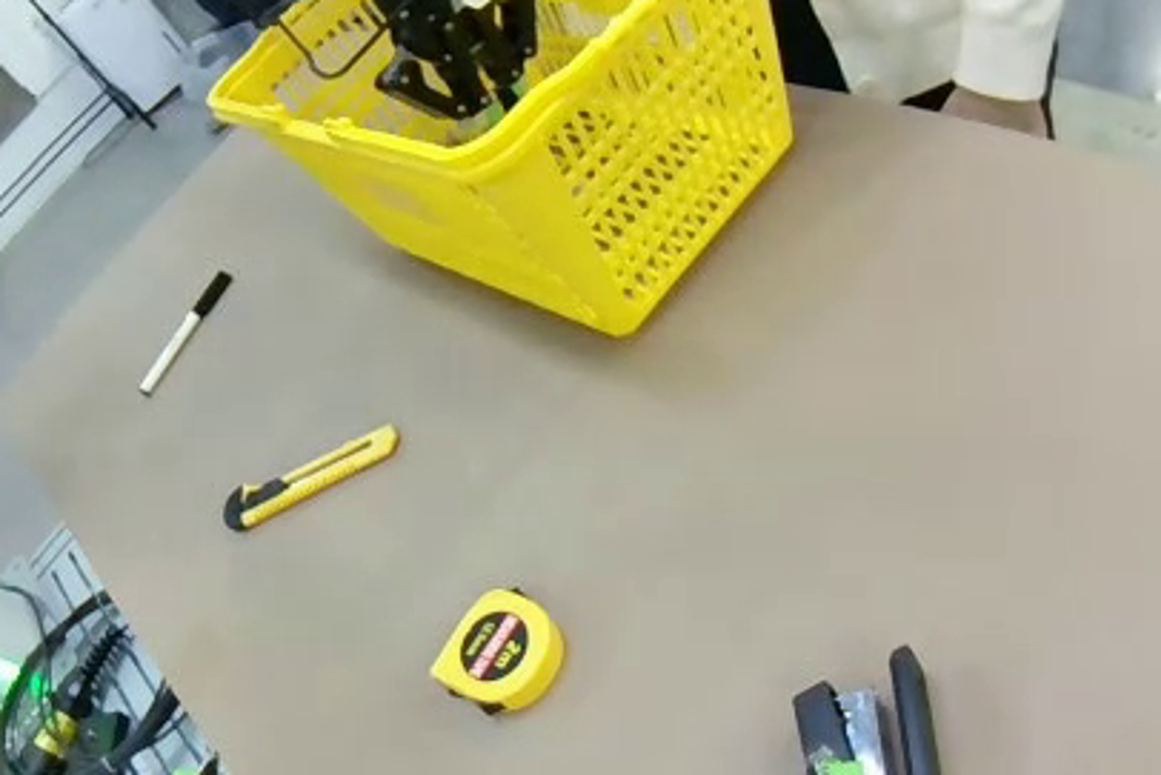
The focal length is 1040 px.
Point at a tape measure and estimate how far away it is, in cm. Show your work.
Location: (499, 659)
Edge pixels: (474, 699), (536, 607)
Size in the image = √((536 - 474)² + (699 - 607)²) = 111 px
Physical size ≈ 5.6 cm
Depth = focal length · physical size / size in the image = 1040 · 5.6 / 111 = 52.5 cm
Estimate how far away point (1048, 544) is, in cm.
42.3
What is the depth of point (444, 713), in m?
0.542
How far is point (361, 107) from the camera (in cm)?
76.3
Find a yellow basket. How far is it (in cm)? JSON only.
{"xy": [590, 195], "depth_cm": 53.4}
